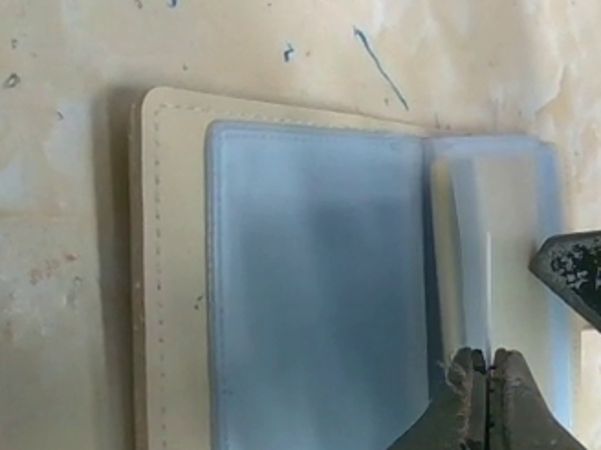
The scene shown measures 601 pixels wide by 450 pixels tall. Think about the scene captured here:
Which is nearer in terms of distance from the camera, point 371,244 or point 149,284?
point 149,284

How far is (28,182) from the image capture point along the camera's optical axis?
13.4 cm

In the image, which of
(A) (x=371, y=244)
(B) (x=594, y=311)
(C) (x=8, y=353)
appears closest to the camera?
(C) (x=8, y=353)

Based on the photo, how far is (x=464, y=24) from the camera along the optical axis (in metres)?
0.214

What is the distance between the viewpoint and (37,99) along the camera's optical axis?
135mm

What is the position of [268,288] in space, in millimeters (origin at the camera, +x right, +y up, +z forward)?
(-6, -13, 162)

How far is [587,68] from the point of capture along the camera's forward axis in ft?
0.867

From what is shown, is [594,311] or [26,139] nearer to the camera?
[26,139]

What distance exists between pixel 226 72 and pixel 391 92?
4.8 centimetres

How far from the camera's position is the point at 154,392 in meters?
0.145

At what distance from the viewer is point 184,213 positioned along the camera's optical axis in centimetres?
14.7

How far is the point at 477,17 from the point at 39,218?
0.133m

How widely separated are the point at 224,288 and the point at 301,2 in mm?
63

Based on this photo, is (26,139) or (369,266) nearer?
(26,139)

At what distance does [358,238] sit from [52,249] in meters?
0.066

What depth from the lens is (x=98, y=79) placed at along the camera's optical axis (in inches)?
5.58

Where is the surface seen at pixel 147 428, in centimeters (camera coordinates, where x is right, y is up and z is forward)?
(-2.5, -3.5, 14.4)

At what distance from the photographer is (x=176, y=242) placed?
0.479 feet

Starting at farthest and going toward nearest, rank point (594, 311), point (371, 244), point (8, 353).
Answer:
1. point (594, 311)
2. point (371, 244)
3. point (8, 353)

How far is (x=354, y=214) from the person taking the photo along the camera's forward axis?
6.97 inches

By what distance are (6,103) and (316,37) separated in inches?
2.65

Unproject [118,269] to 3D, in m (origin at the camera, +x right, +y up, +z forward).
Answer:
(-0.030, -0.008, 0.144)
